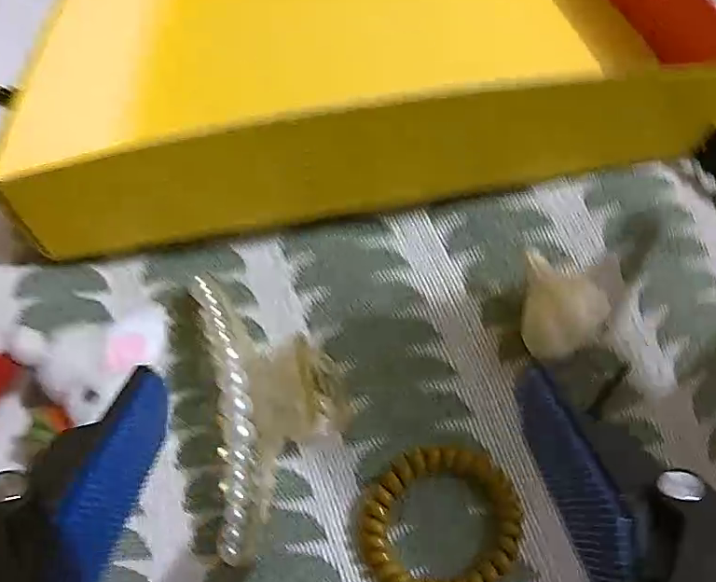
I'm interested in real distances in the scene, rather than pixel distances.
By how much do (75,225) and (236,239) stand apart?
0.070 meters

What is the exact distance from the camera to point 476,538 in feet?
0.607

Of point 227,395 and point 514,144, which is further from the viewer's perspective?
point 514,144

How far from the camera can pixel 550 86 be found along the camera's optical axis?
0.625 feet

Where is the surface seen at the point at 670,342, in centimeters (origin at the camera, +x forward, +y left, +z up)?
(20.9, -12.7, -2.4)

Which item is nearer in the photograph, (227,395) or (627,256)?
(227,395)

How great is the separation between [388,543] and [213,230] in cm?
13.9

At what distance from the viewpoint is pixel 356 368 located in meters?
0.218

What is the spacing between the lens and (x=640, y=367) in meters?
0.206

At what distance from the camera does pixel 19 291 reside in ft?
0.746

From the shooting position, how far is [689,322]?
0.697ft

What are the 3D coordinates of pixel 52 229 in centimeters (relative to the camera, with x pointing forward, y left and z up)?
(21.4, 12.6, 2.3)

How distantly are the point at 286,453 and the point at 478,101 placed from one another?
0.144 meters

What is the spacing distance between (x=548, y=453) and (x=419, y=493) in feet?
0.353

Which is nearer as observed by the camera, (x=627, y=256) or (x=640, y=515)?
(x=640, y=515)

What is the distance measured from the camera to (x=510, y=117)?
7.92 inches

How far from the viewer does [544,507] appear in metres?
0.188
